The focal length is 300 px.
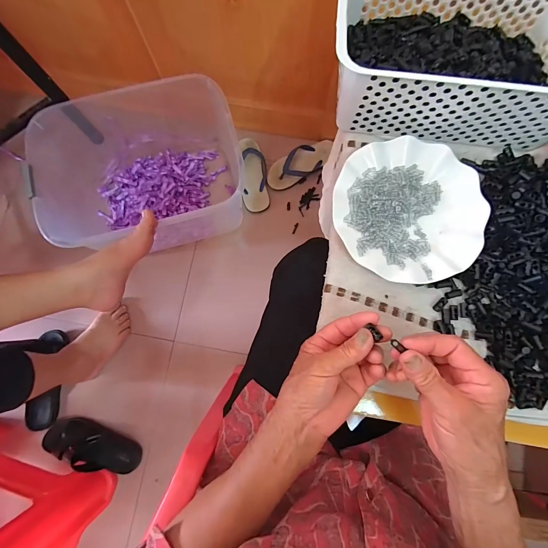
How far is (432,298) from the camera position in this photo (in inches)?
14.62

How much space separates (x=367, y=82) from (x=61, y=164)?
3.099 feet

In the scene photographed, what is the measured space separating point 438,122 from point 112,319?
848 mm

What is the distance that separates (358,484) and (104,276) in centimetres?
52.7

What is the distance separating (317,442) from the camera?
0.293 meters

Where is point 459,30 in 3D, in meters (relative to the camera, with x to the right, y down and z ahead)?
(0.248, -0.324, 0.399)

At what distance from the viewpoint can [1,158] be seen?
94.6cm

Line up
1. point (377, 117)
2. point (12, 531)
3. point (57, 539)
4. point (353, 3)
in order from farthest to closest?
point (57, 539)
point (12, 531)
point (353, 3)
point (377, 117)

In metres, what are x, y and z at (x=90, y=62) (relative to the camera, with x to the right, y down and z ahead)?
(-0.497, -0.571, 0.809)

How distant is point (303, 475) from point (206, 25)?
0.848 metres

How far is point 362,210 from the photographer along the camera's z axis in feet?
1.236

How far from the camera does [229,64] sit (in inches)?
29.05

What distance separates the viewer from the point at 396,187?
1.259 feet

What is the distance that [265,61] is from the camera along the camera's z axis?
709mm

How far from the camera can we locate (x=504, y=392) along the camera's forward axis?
24.6cm

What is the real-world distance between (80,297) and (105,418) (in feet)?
1.565

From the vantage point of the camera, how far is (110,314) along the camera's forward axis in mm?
826

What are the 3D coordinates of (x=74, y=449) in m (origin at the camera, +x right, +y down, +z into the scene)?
(-0.497, 0.436, 0.743)

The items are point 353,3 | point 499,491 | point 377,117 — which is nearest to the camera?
point 499,491

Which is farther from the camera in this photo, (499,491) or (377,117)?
(377,117)

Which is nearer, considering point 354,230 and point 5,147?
point 354,230

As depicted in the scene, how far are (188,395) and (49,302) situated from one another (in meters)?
0.501
